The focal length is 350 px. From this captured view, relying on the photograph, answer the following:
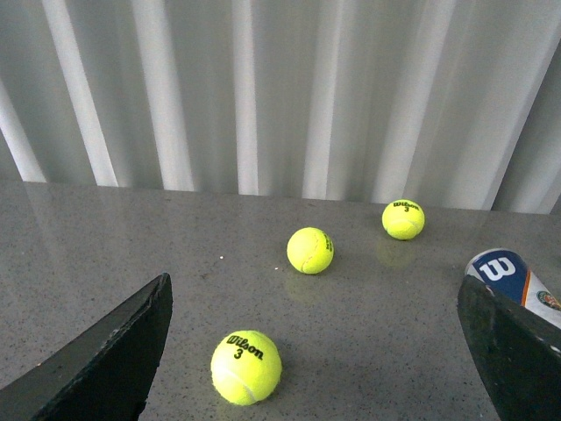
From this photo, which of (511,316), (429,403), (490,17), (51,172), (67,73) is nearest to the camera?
(511,316)

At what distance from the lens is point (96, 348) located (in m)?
0.069

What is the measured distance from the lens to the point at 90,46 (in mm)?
571

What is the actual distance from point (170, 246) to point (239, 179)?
223mm

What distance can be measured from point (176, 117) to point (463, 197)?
1.913 ft

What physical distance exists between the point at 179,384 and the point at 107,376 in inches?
12.90

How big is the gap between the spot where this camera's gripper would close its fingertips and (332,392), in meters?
0.307

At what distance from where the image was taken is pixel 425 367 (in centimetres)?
39.0

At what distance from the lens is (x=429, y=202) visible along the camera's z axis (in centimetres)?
72.7

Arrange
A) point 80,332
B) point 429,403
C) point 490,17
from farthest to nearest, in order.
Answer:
point 490,17
point 80,332
point 429,403

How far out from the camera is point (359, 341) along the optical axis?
41.6 cm

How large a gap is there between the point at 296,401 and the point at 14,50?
28.10 inches

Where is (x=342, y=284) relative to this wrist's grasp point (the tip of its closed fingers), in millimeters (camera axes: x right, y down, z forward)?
(80, 77, 397)

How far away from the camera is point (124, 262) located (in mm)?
517

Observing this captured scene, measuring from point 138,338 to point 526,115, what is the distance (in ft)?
2.371

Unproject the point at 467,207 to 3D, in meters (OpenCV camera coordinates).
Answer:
(0.385, -0.017, 0.715)

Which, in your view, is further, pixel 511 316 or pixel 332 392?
pixel 332 392

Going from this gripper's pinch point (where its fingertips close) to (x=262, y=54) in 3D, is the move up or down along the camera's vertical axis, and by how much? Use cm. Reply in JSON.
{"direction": "up", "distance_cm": 28.5}

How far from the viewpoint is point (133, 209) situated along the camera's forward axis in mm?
648

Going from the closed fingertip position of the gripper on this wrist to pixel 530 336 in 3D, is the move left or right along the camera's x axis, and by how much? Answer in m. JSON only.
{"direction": "right", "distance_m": 0.045}

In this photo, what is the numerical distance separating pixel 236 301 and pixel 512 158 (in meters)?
0.595

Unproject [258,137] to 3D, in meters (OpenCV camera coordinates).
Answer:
(-0.041, -0.144, 0.646)

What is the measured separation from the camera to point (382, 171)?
691 millimetres

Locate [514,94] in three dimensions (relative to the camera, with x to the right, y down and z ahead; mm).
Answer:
(397, -205, 586)

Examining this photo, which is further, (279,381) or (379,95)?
(379,95)

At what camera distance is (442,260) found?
22.09 inches
